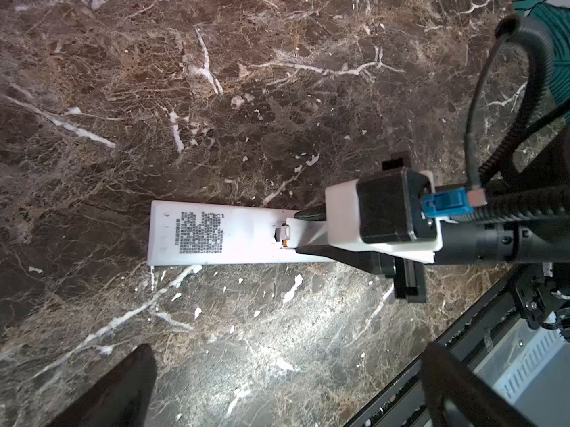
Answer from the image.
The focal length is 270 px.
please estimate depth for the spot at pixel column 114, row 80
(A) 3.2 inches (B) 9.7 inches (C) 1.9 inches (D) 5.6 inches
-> (B)
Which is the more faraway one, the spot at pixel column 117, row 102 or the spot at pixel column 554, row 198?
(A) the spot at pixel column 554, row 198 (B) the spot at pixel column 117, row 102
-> (B)
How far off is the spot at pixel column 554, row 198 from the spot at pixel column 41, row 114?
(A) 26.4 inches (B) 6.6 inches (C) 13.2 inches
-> (C)
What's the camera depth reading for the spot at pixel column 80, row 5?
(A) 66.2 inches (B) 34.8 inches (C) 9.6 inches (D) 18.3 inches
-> (C)
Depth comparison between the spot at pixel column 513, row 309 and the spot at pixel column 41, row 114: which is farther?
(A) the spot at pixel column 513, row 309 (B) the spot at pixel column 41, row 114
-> (A)
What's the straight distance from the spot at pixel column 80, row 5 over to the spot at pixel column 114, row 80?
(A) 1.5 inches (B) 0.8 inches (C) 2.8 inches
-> (C)
